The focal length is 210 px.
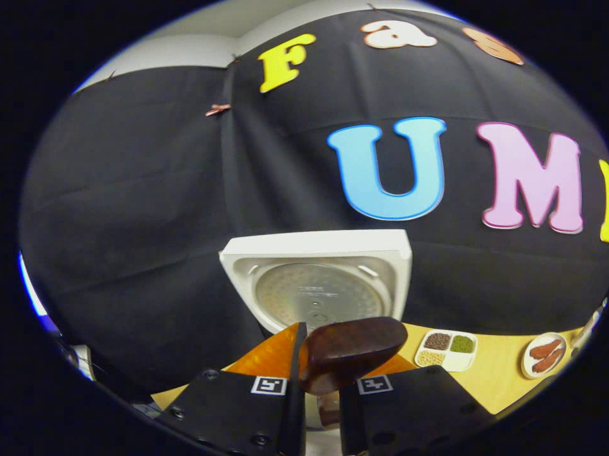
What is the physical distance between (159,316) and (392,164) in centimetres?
117.0

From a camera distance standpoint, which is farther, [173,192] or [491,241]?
[173,192]

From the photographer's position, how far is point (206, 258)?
84.5 centimetres

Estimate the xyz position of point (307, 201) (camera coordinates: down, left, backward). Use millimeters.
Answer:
(-97, -9, -648)

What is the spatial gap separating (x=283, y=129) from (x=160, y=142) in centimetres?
59.5

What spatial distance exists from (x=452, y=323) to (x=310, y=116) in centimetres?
88.9

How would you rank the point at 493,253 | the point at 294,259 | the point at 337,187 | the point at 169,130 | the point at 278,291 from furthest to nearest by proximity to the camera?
the point at 169,130 → the point at 337,187 → the point at 493,253 → the point at 278,291 → the point at 294,259

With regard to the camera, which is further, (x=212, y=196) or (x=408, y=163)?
(x=212, y=196)

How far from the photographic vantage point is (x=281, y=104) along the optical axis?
0.626 metres

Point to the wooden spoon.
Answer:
[351,351]

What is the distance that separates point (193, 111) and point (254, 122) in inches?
13.13

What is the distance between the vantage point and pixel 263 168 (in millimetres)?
721

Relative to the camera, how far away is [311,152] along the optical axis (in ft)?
2.000

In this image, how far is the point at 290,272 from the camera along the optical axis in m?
0.243

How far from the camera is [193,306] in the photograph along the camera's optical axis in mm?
870

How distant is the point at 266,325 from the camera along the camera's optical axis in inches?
12.26

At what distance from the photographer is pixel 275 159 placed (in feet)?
2.254

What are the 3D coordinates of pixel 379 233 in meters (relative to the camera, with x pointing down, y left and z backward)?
(0.006, -0.080, -0.208)
